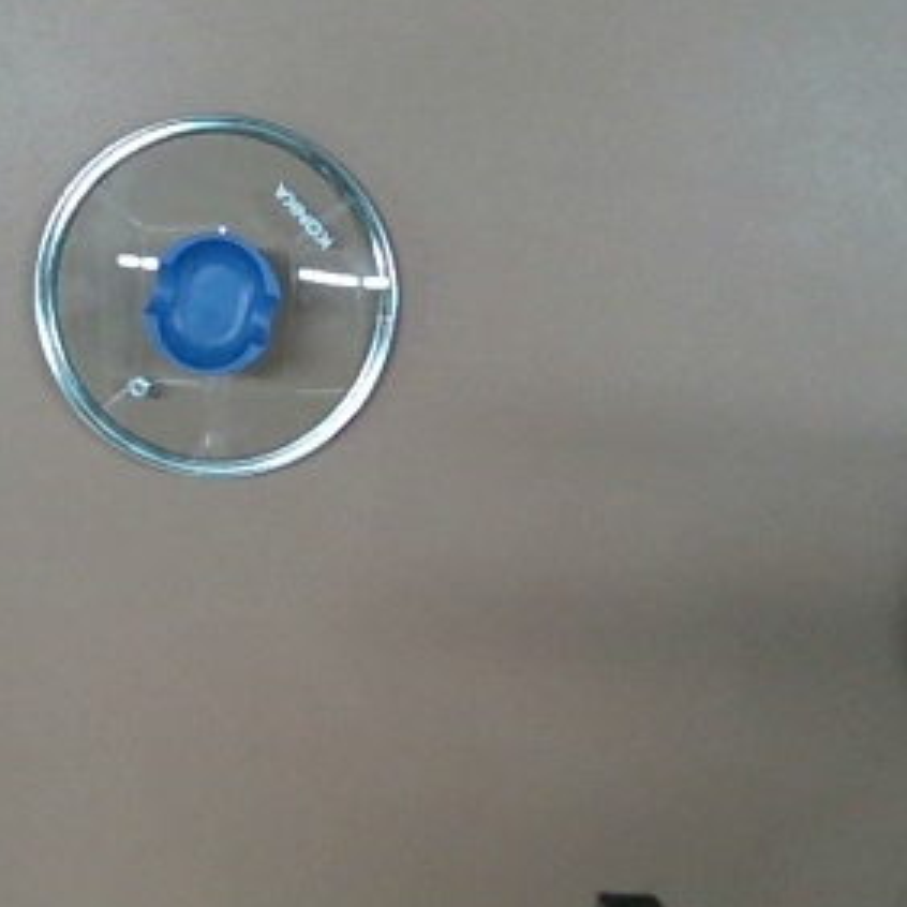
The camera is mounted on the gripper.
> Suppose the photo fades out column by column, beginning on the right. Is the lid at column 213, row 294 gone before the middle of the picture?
No.
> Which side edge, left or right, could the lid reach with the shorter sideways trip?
Left.
